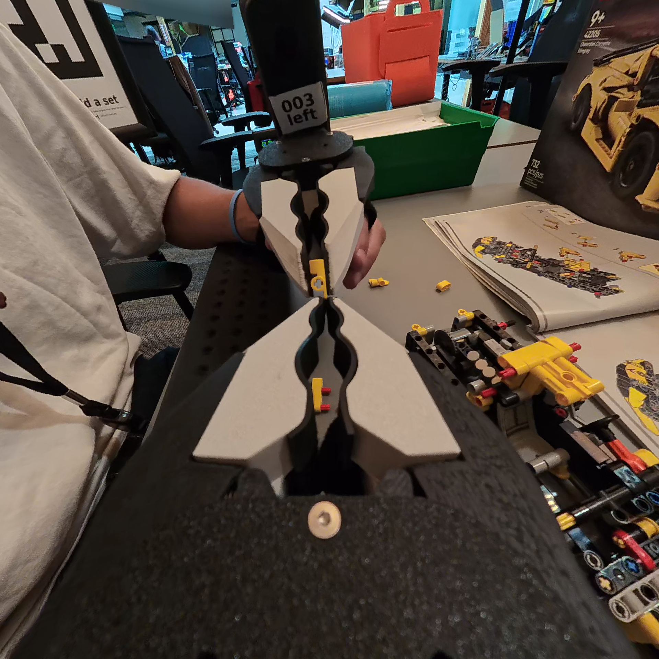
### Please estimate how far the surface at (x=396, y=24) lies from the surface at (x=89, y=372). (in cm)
144 centimetres

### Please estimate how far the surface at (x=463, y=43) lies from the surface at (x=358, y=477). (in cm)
621 centimetres

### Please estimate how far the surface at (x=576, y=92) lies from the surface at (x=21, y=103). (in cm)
63 centimetres

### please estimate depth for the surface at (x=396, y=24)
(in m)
1.00 metres

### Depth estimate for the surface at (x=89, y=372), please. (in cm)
25 centimetres

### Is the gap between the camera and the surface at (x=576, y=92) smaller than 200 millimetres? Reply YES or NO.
NO

